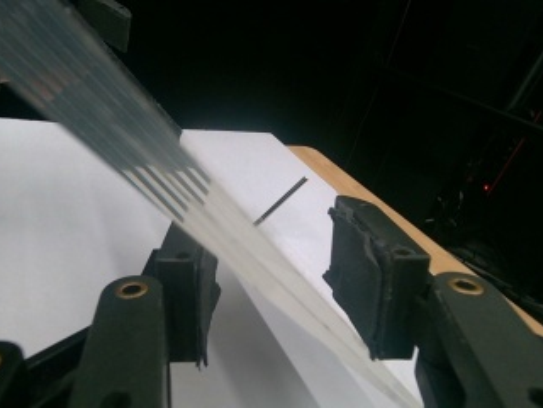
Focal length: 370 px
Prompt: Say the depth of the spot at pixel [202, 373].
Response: about 23.3 cm

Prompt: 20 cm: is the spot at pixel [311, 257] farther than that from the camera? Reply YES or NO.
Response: YES

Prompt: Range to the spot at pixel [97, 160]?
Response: about 41.0 cm

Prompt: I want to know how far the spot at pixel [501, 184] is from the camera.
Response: about 182.7 cm

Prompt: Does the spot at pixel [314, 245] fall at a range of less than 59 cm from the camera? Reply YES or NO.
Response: YES

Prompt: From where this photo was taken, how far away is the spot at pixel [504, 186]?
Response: about 180.8 cm

